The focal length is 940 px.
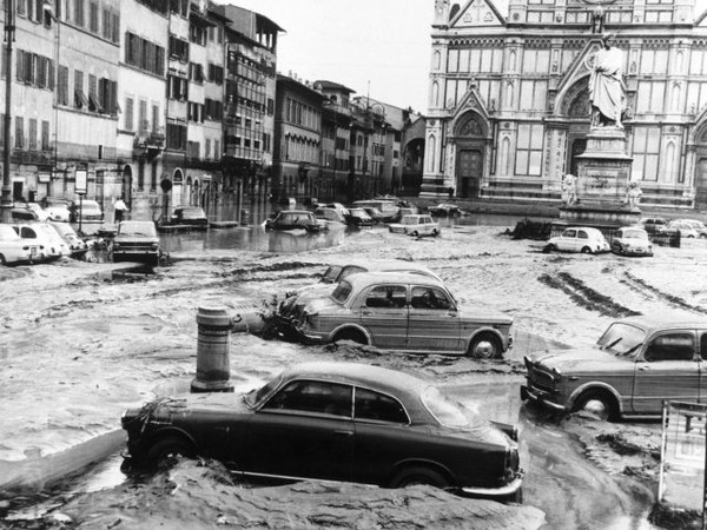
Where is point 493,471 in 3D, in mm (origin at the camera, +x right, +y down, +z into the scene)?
(1271, 1882, 8516)

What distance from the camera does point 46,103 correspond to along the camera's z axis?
148ft

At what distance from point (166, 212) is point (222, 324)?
47381 mm

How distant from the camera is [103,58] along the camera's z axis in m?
52.4

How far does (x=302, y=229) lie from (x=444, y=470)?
4243 cm

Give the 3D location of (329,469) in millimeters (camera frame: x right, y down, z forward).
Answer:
(-221, 1874, 8578)

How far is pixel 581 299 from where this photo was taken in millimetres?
26125

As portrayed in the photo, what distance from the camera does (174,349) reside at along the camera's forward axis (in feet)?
51.9

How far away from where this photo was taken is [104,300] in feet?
68.6

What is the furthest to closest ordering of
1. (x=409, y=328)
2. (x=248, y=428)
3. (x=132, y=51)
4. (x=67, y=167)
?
(x=132, y=51) → (x=67, y=167) → (x=409, y=328) → (x=248, y=428)

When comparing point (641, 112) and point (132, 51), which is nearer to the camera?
point (132, 51)

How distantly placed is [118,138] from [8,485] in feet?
160

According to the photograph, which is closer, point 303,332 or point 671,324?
point 671,324

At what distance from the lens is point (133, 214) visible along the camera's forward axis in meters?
54.6

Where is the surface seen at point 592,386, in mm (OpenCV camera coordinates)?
(3157, 1614, 12383)

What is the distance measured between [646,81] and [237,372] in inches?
2876

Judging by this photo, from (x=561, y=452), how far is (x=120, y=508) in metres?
5.49

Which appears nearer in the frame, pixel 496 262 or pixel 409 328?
pixel 409 328

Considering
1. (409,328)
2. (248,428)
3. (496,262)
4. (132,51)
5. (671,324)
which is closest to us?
(248,428)

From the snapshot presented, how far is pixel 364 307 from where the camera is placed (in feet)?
50.9

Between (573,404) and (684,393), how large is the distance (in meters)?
1.53

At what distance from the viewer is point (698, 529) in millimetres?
8461

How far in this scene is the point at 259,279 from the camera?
26797 mm
